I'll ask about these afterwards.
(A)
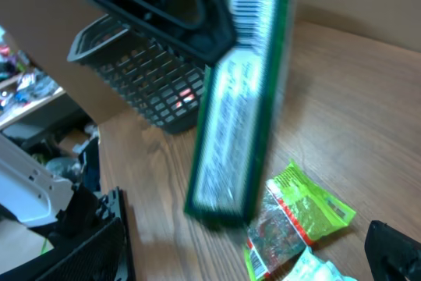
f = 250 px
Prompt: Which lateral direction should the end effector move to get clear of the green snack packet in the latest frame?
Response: left

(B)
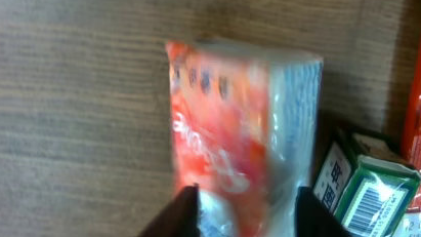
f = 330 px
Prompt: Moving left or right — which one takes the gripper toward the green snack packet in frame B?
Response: right

